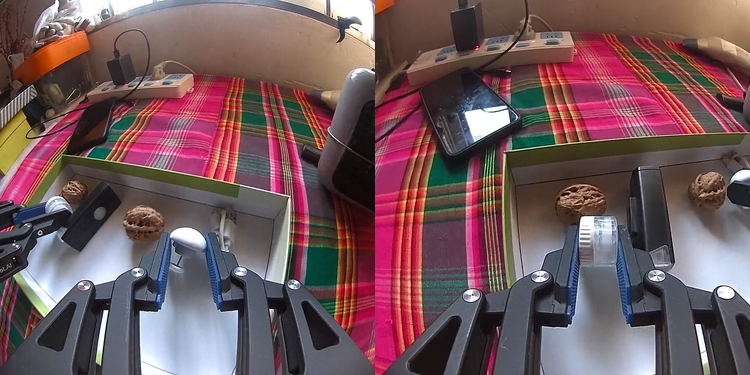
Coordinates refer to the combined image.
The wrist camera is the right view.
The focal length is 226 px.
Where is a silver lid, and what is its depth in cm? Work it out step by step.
Location: (587, 241)
Opposite edges: (586, 215), (586, 266)
Apparent span = 266 - 215 = 51 px
Real span: about 2.7 cm
Depth = focal length * real span / apparent span = 226 * 2.7 / 51 = 12.0 cm
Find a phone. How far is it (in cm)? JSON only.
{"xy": [470, 111], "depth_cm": 18.9}
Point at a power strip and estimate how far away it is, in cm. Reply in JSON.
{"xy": [493, 54], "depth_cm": 24.8}
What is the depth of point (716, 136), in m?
0.17
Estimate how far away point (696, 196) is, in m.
0.15
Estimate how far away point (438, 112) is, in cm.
18.6
